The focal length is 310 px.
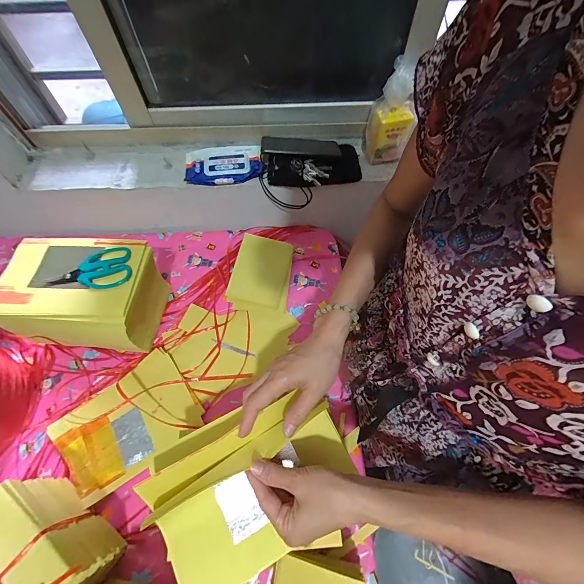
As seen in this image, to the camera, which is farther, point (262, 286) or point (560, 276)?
point (262, 286)

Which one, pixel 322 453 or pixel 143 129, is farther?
pixel 143 129

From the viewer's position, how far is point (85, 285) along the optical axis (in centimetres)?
52.3

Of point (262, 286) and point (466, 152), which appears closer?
point (466, 152)

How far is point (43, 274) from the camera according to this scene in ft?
1.715

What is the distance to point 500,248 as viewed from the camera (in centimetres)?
19.9

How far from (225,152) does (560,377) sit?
2.281 feet

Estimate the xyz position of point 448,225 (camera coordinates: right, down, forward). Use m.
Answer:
(0.113, -0.048, 0.222)

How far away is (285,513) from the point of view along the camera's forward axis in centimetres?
30.4

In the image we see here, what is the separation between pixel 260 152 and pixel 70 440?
65.7cm

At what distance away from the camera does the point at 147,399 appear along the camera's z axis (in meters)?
0.574

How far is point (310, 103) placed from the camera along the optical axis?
61.6 centimetres

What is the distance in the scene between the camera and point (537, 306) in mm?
183

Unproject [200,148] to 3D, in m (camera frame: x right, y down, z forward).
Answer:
(-0.205, -0.322, 0.688)

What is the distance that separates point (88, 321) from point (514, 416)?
0.566m

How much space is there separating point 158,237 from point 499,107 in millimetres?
742

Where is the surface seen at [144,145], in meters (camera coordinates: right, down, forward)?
(-0.331, -0.329, 0.690)

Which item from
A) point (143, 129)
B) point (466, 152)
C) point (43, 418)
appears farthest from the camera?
point (143, 129)

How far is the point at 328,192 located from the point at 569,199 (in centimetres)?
52.4

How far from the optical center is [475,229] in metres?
0.208

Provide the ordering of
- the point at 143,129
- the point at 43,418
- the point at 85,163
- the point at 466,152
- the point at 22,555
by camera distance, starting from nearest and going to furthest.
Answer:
the point at 466,152 → the point at 22,555 → the point at 43,418 → the point at 143,129 → the point at 85,163

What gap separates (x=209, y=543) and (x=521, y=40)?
1.671 ft

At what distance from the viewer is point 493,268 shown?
0.206 m
